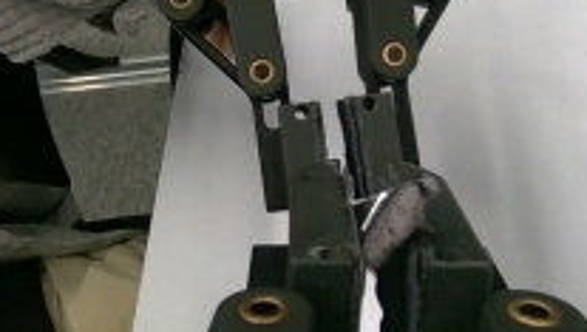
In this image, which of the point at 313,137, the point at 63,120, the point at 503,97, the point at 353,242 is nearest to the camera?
the point at 353,242

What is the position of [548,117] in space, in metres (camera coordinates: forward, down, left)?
(0.286, -0.023, -0.119)

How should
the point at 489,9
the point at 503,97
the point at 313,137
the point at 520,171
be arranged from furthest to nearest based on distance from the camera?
1. the point at 489,9
2. the point at 503,97
3. the point at 520,171
4. the point at 313,137

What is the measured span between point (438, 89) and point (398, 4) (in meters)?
0.18

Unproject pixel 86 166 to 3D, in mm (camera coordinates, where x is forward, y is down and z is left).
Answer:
(1125, 0, 376)

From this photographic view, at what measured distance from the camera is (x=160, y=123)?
1.15 m

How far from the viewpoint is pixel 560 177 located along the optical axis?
0.27 meters

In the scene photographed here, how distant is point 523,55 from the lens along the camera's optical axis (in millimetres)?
311

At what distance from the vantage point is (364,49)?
0.14 meters

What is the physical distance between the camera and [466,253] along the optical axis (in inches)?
3.11

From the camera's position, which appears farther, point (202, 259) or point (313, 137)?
point (202, 259)

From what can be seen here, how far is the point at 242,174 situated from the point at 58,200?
0.729 feet

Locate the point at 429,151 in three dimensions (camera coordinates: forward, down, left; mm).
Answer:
(288, -7, -64)

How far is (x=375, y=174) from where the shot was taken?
118mm

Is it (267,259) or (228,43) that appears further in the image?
(228,43)

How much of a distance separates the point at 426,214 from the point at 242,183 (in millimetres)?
212

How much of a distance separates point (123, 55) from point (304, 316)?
1.29 metres

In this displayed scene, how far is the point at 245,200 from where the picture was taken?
290 mm

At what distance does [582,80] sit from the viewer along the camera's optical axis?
294 millimetres

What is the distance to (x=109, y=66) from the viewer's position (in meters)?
1.27

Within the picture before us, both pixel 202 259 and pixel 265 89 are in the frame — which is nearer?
pixel 265 89

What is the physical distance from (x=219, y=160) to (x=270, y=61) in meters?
0.17

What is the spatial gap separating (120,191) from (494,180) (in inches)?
35.07
